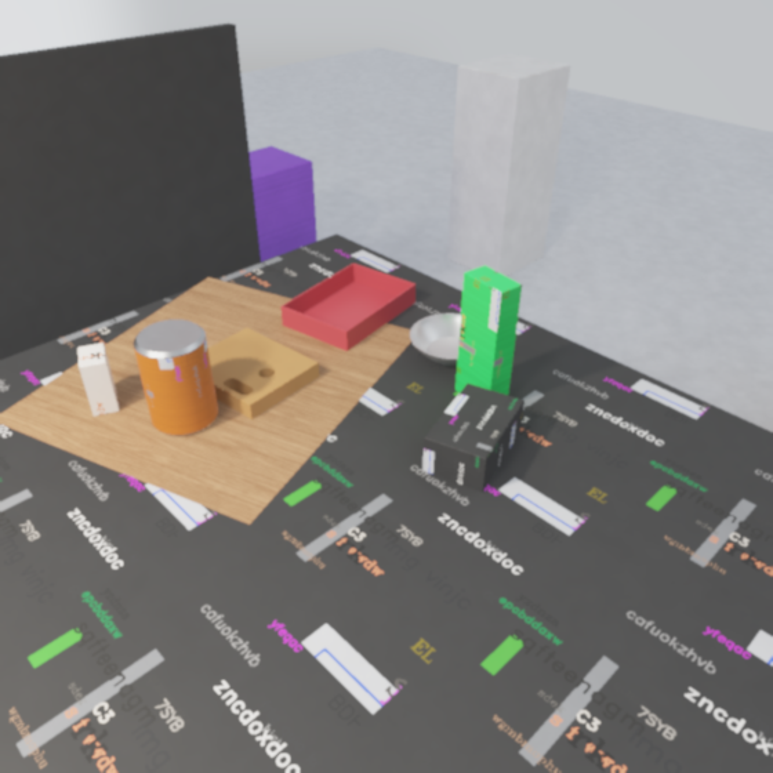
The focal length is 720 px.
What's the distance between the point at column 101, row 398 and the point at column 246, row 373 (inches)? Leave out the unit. 6.4
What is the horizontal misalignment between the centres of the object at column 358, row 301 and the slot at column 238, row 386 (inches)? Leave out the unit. 9.4
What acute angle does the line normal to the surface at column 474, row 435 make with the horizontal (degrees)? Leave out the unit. 90
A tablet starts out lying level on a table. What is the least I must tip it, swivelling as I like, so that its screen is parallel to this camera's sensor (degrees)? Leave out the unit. 54
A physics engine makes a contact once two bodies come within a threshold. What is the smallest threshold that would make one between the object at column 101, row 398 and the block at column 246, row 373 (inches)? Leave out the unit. 3.0
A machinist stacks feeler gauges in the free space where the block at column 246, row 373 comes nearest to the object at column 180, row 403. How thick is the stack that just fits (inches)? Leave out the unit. 0.3
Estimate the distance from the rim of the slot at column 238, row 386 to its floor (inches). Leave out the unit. 0.6
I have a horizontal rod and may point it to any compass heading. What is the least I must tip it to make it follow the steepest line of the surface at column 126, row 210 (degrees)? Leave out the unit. 90
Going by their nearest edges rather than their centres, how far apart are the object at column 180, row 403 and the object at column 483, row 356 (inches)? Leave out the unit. 11.0
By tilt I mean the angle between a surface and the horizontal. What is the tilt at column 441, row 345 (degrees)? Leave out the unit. 1
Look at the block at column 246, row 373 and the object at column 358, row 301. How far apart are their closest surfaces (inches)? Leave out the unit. 2.2
